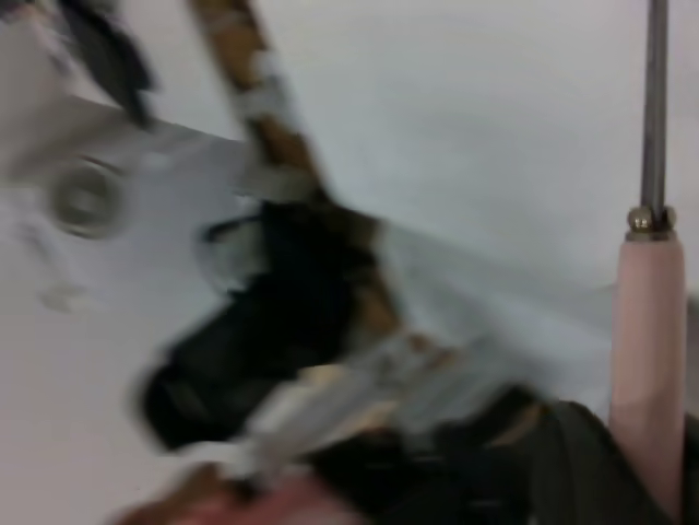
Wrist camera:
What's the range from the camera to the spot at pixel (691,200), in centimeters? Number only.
42.3
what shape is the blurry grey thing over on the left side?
round, like a ring or disc
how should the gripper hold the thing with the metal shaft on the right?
Grip it firmly around the thicker pink handle rather than the thin metal shaft.
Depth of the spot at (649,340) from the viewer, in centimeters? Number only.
11.5
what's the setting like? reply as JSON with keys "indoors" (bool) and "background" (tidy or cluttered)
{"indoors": true, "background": "cluttered"}
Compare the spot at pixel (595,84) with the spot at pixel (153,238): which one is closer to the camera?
spot at pixel (595,84)
